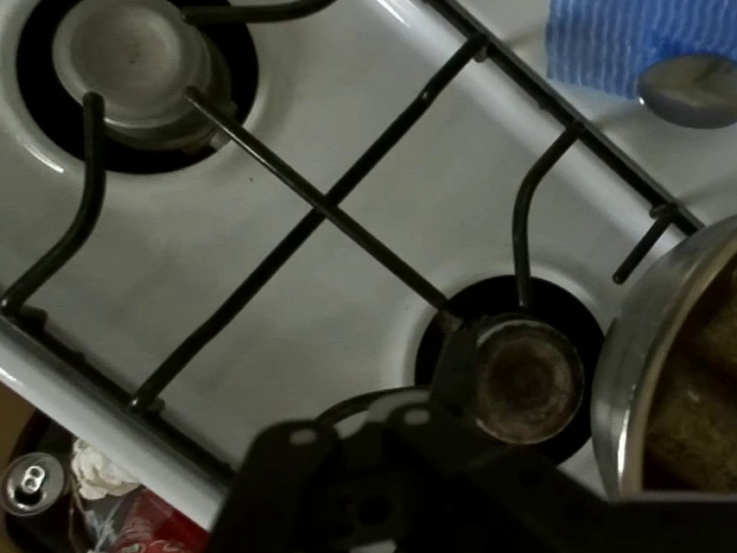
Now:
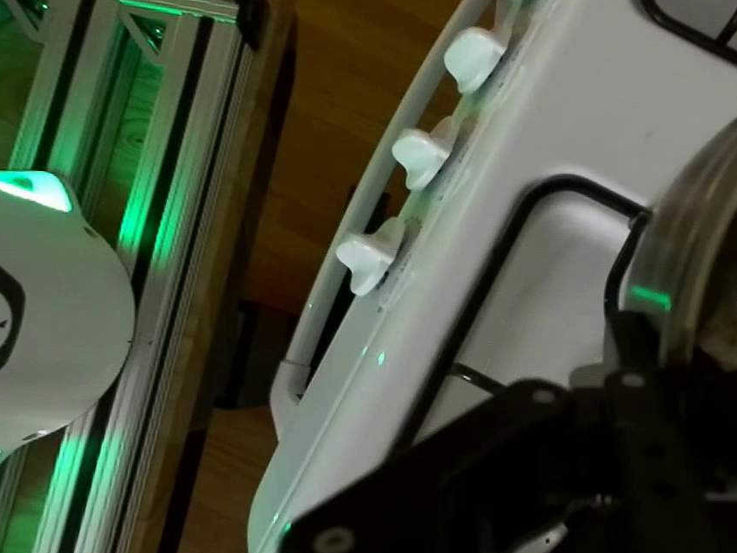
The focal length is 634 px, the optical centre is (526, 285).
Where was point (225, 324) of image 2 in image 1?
out of view
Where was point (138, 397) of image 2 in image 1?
out of view
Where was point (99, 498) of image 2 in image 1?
out of view
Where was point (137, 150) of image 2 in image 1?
out of view
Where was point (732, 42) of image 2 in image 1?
out of view
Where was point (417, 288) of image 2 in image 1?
out of view
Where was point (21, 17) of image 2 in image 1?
out of view
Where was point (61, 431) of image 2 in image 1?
out of view
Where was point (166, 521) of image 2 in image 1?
out of view
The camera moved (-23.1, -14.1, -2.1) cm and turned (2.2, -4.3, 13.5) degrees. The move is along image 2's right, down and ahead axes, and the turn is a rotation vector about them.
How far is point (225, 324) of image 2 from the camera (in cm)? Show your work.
Same point in image 1: out of view, so can't triangulate
Depth ≈ 48.4 cm
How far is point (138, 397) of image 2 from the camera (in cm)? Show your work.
Same point in image 1: out of view, so can't triangulate
Depth ≈ 39.1 cm
